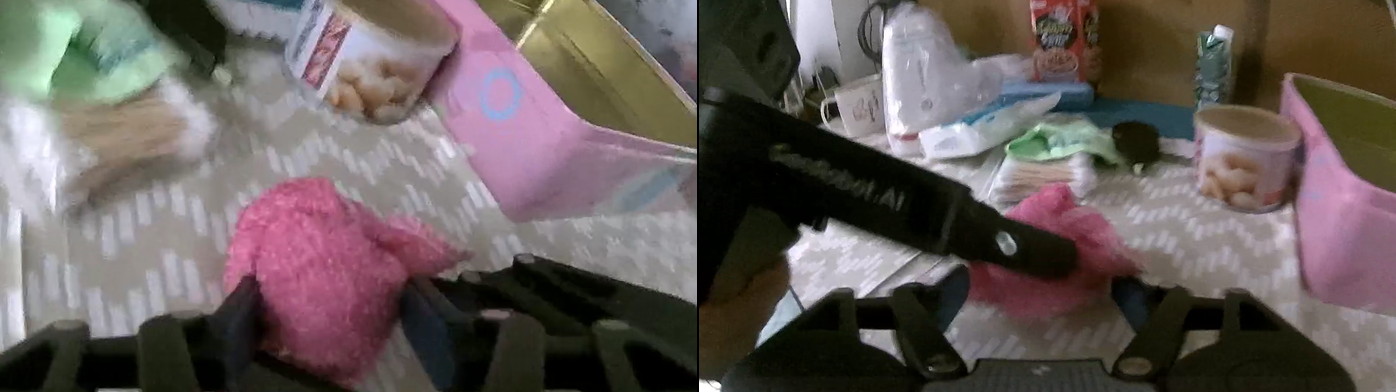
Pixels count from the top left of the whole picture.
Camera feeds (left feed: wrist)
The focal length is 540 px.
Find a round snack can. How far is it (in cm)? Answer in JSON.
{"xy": [372, 44], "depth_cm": 25.8}
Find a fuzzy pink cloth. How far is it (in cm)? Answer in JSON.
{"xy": [322, 268], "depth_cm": 13.3}
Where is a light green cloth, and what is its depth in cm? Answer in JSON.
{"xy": [70, 37], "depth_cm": 17.5}
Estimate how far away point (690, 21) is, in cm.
54.4
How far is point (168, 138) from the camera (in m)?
0.191
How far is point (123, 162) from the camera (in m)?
0.177
